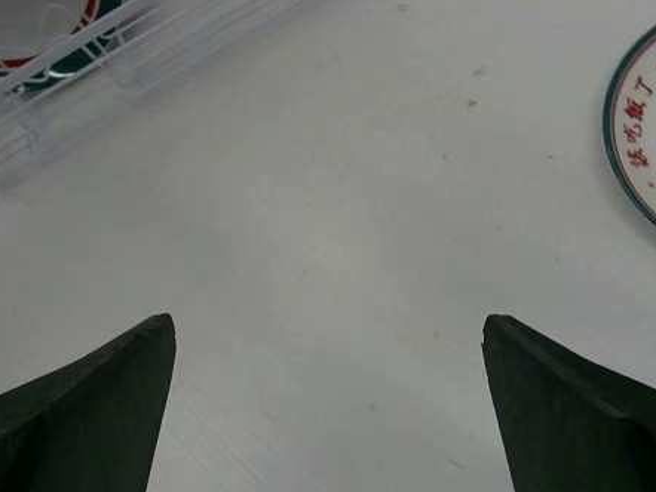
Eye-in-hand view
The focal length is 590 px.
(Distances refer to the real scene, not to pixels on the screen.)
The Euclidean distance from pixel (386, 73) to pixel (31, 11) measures 31 cm.
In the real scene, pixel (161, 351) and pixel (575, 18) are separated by 42 cm, point to point.
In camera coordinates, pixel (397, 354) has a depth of 39 cm.
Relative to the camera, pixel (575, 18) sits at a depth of 43 cm.
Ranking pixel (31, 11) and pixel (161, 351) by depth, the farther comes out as pixel (31, 11).
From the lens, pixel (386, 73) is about 46 cm away.
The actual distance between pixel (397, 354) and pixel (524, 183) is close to 15 cm.
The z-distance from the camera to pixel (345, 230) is 42 cm.
